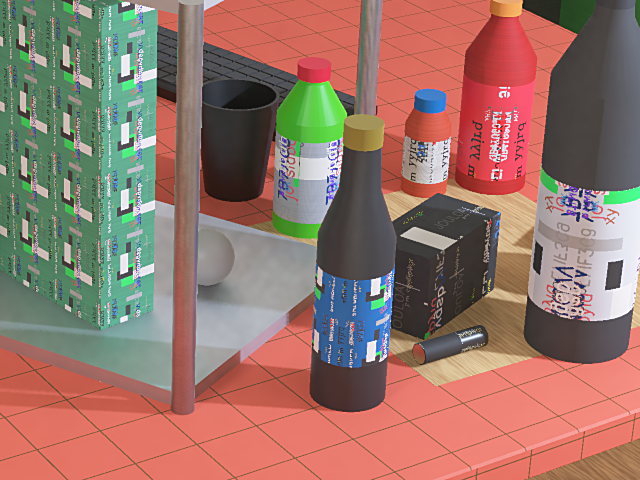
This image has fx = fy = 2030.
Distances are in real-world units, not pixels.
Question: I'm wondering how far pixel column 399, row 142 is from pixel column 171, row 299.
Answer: roughly 0.44 meters

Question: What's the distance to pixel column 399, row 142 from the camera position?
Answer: roughly 2.06 meters

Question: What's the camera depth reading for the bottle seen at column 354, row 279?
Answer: roughly 1.52 meters

